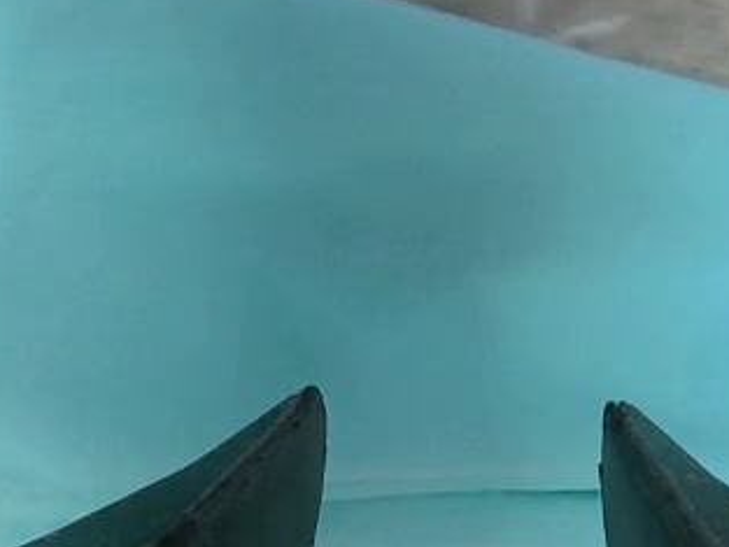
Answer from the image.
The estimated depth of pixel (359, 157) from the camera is 202 millimeters.
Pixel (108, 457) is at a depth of 209 millimeters.
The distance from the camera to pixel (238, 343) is 208 millimeters.
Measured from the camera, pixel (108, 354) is 202 millimeters away.
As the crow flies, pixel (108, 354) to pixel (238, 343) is 27 millimeters.
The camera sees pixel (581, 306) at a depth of 228 millimeters.
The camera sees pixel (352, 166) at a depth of 202 millimeters.
